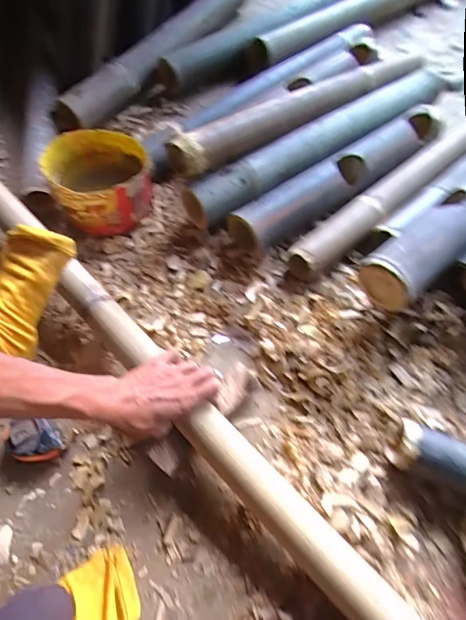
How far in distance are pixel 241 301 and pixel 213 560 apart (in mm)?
331

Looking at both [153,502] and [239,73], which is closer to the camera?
[153,502]

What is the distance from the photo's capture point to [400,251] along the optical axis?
47.5 centimetres

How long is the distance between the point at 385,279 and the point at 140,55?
0.60 metres

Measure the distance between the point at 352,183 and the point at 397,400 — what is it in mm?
335

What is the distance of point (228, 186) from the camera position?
1.812ft

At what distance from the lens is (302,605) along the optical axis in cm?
40.7

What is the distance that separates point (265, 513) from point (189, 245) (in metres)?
0.40

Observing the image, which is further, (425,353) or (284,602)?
(425,353)

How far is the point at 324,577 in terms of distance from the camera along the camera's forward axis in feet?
1.24

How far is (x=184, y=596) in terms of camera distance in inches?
16.25

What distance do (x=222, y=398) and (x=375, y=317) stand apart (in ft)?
0.83

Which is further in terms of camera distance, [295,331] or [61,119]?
[61,119]

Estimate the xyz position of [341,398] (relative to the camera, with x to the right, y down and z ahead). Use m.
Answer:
(0.144, 0.118, 0.495)

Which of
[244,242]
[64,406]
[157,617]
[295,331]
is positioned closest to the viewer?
[64,406]

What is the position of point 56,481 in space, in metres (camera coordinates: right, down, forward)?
(-0.219, 0.214, 0.462)

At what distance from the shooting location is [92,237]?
61.6 cm

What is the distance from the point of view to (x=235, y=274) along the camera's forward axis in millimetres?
594

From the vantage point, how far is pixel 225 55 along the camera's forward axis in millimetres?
691

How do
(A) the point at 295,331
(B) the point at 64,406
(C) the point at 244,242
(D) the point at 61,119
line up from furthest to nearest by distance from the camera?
1. (D) the point at 61,119
2. (C) the point at 244,242
3. (A) the point at 295,331
4. (B) the point at 64,406

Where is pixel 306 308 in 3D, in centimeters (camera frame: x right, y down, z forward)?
(10.7, -0.2, 53.9)

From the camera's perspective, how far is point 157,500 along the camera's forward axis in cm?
45.6

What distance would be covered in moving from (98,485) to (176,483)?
9.5cm
